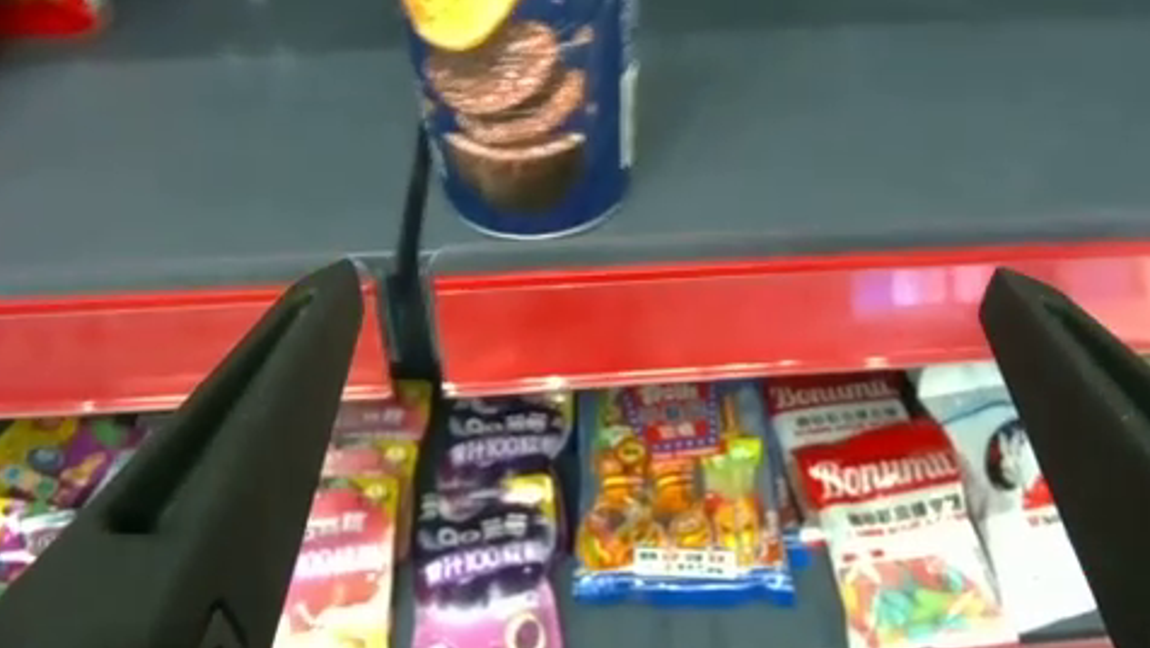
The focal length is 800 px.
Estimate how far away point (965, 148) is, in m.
0.287
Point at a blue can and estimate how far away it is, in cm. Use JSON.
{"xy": [510, 47], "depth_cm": 21.0}
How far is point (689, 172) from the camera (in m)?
0.278
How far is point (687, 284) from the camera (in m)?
0.251
